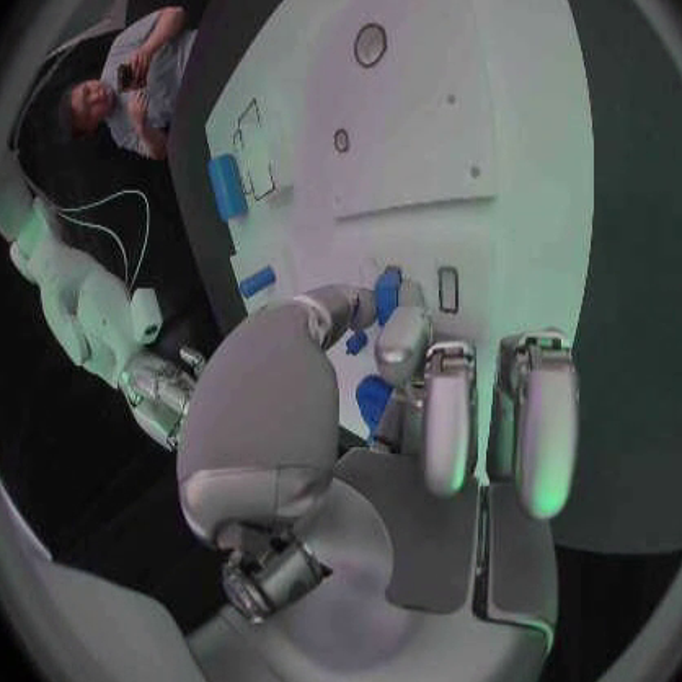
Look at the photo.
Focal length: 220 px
the surface at x=527, y=165 depth estimate ... 6.5 cm
the surface at x=527, y=165 to the surface at x=485, y=382 dist ... 10.8 cm
depth reading for the surface at x=491, y=150 ... 7.0 cm
the surface at x=389, y=88 depth (from camera) ... 8.3 cm
